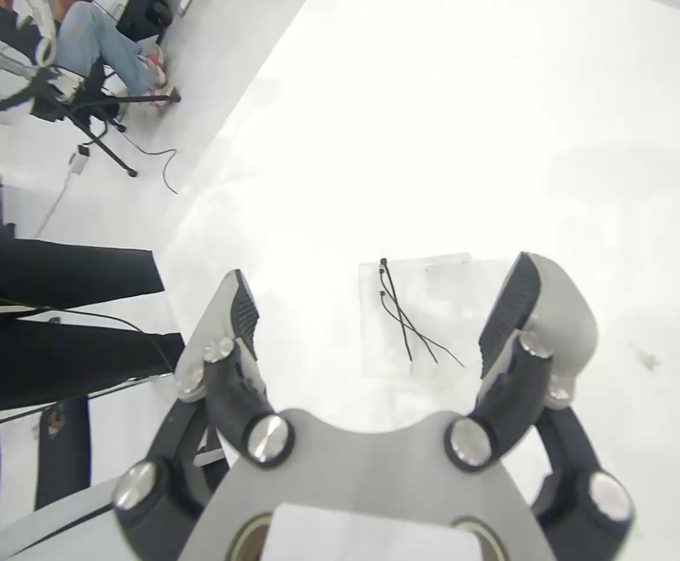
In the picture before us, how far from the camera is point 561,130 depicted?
173mm

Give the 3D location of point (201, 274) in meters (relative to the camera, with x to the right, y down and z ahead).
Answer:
(-0.198, -0.012, 0.415)

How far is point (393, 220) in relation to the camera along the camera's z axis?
0.25 m

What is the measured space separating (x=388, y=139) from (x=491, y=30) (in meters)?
0.13

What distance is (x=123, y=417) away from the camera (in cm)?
197.1

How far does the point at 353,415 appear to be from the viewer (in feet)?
0.88

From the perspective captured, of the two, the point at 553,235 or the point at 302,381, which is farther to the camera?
the point at 302,381

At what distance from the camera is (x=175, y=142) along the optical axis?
1783 mm

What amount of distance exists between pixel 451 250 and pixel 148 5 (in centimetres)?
283.7

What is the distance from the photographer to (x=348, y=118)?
0.28 meters

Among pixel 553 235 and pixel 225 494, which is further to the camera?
pixel 553 235

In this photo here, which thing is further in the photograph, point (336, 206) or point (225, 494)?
point (336, 206)

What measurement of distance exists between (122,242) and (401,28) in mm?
2417

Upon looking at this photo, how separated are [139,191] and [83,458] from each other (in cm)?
161.2

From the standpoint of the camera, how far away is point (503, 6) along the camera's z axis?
0.19 m

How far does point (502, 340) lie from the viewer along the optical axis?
3.10 inches

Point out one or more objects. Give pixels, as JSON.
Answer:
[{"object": "clear sheet", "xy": [444, 279]}]

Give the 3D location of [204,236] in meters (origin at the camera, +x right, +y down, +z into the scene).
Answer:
(-0.199, -0.070, 0.417)
